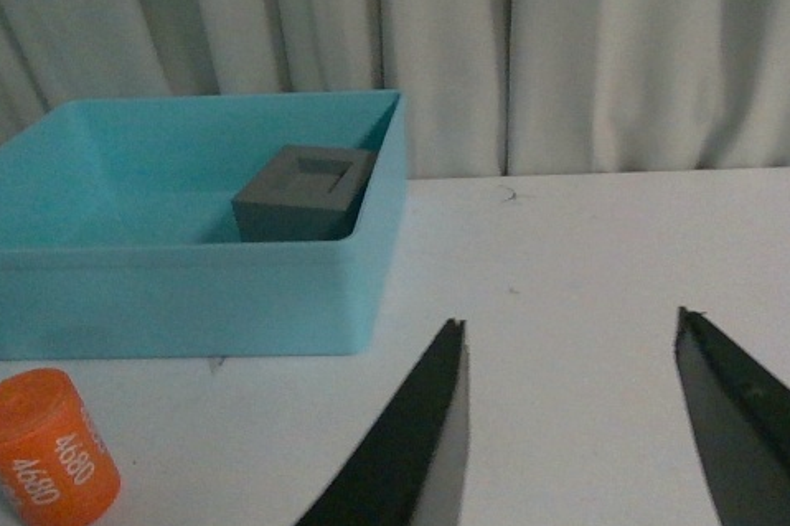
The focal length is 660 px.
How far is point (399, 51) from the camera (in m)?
0.588
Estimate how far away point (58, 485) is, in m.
0.336
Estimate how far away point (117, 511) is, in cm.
36.4
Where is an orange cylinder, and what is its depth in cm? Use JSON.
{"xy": [40, 452], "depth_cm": 32.4}
